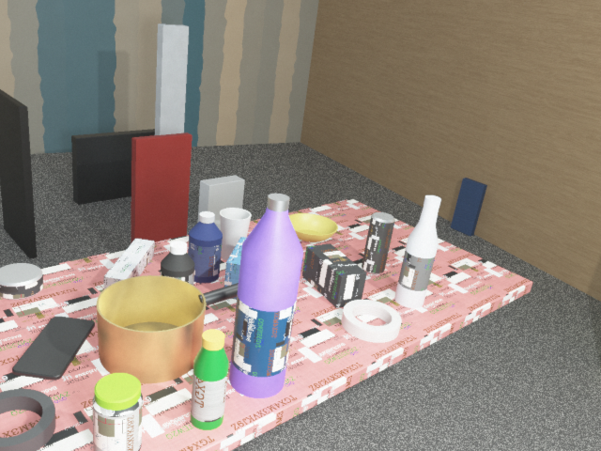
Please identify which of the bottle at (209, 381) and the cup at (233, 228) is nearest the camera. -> bottle
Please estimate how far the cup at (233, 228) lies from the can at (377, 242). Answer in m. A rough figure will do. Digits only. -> 0.32
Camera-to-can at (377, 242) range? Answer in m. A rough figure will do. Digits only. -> 1.26
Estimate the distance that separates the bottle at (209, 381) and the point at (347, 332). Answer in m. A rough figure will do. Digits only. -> 0.37
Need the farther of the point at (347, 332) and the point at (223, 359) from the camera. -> point at (347, 332)
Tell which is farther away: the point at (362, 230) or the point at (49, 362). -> point at (362, 230)
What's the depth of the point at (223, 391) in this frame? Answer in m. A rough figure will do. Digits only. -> 0.77
